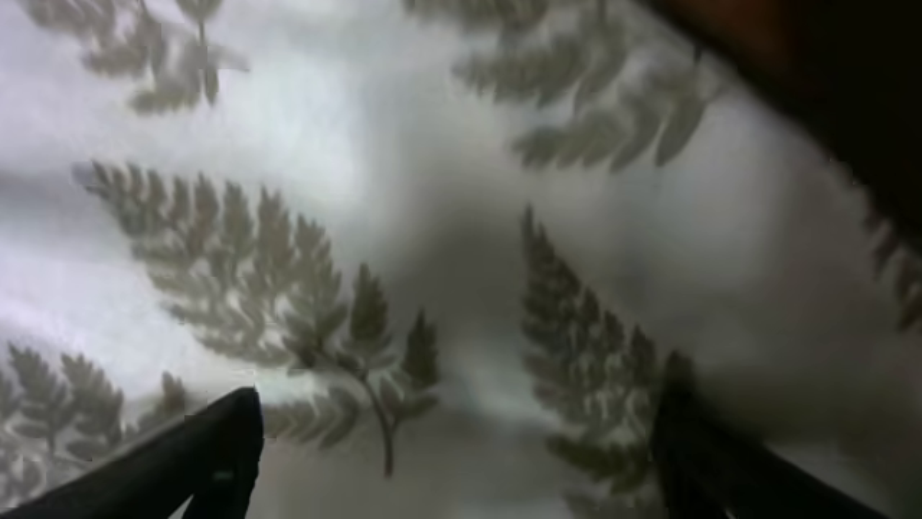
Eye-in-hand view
If I want the fingers aimed exactly at the thin fabric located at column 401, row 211, how do I shift them without going forward?
(a) 11 mm to the left, 41 mm up
(b) 11 mm to the left, 41 mm down
=> (a)
Forward gap along the gripper's axis between gripper tips and the thin fabric (mm)?
=> 15 mm
